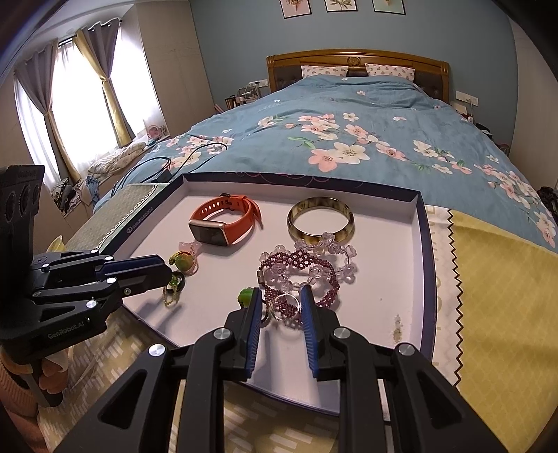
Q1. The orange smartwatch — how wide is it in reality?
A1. 7.0cm

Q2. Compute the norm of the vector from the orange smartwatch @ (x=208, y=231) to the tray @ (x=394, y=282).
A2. 16.5cm

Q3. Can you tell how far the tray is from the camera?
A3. 14.6cm

